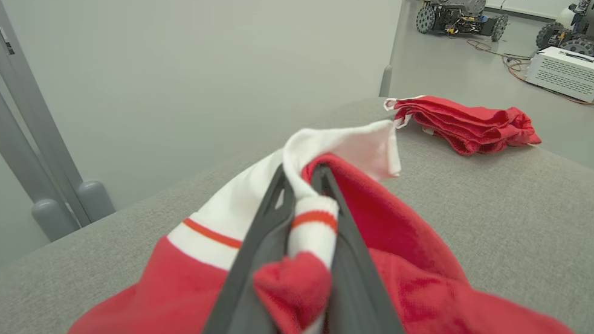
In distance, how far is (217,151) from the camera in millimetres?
670

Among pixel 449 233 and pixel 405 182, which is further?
pixel 405 182

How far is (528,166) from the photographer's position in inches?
15.52

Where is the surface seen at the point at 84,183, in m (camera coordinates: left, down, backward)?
(0.369, 0.029, -0.496)

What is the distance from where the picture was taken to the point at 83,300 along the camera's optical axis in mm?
205

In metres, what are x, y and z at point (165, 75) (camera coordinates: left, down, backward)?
(0.232, -0.162, -0.507)

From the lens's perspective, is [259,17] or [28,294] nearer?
[28,294]

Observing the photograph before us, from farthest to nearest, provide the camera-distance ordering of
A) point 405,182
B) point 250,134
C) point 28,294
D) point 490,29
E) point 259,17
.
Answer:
point 490,29, point 250,134, point 259,17, point 405,182, point 28,294

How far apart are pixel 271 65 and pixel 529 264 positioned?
1.901 ft

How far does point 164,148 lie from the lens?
0.574 metres

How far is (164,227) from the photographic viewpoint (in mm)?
270

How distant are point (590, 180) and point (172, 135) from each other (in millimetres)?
664

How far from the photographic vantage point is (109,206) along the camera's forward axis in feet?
1.780

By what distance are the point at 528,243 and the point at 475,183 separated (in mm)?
90

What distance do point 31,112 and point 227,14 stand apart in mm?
353

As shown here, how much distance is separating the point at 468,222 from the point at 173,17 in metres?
0.513

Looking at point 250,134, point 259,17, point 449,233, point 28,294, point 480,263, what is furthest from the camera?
point 250,134

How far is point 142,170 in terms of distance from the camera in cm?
56.2

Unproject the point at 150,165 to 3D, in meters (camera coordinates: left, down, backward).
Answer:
(0.287, -0.002, -0.570)

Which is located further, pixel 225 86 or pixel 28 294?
pixel 225 86

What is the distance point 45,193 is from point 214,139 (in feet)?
1.028

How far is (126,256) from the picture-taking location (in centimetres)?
24.1

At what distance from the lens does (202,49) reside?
532 millimetres
